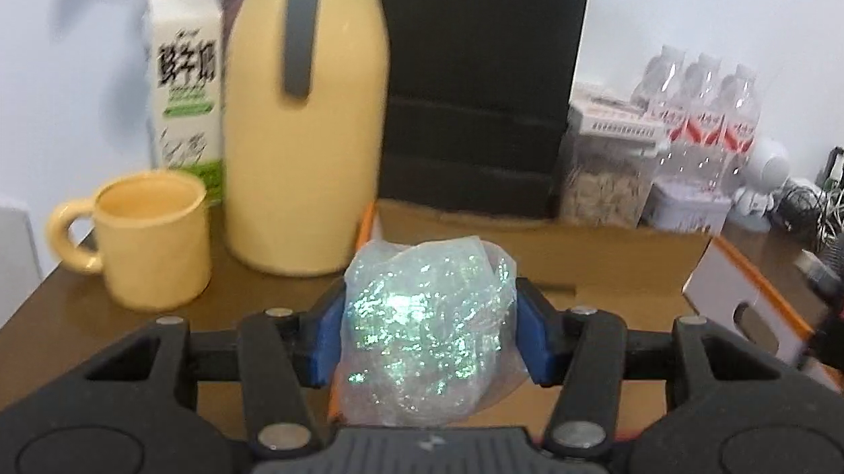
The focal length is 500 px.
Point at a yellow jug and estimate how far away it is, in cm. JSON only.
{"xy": [307, 52], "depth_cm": 31.7}
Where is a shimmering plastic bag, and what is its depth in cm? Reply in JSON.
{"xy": [430, 352], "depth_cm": 12.6}
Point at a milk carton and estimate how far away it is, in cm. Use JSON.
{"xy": [184, 7], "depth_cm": 41.8}
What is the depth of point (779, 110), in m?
0.64
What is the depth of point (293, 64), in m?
0.32
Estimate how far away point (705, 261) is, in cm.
42.7
